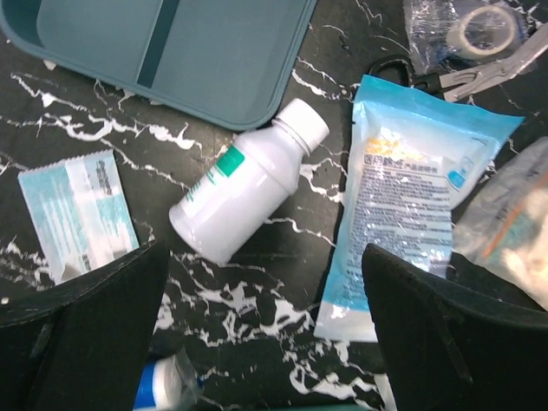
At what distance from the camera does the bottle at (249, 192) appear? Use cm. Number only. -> 18.0
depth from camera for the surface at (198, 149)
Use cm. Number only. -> 21.7
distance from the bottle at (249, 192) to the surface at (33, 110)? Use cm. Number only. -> 14.7
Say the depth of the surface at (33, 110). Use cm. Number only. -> 20.4
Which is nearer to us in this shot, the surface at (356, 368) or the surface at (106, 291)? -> surface at (106, 291)
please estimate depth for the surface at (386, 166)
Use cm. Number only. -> 20.3
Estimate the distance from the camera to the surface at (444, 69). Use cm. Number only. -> 22.4
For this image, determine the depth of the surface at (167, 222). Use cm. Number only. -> 22.0
